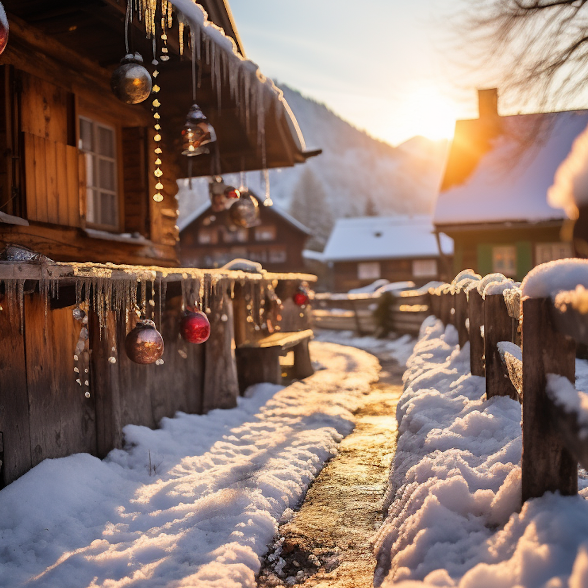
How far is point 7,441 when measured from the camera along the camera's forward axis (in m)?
3.88

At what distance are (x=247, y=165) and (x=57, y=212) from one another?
13.7 ft

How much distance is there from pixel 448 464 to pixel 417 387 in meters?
2.94

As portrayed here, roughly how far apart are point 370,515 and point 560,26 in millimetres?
12551

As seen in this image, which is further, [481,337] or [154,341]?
[481,337]

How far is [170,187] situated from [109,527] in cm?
516

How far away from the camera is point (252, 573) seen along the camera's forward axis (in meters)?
3.04

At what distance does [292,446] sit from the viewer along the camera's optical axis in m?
5.44

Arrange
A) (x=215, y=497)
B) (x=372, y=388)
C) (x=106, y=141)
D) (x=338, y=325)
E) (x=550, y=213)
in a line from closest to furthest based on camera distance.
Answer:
1. (x=215, y=497)
2. (x=106, y=141)
3. (x=372, y=388)
4. (x=550, y=213)
5. (x=338, y=325)

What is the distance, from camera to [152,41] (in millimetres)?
5330

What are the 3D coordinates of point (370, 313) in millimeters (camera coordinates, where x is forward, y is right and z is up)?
(18566, 2559, -670)

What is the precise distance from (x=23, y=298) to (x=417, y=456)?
3.11 meters

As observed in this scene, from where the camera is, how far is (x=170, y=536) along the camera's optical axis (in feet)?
11.2

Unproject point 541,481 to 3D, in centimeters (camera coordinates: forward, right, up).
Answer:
(224, 100, -76)

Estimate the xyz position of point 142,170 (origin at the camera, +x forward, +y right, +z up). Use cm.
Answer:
(664, -183, 148)

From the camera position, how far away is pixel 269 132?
780 cm

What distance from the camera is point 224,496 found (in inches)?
158

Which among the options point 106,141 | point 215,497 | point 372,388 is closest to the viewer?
point 215,497

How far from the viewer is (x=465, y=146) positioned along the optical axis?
19.7 meters

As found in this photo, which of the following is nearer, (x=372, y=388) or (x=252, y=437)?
(x=252, y=437)

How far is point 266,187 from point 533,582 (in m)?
5.26

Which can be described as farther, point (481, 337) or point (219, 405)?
point (219, 405)

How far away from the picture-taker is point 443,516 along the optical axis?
255 centimetres
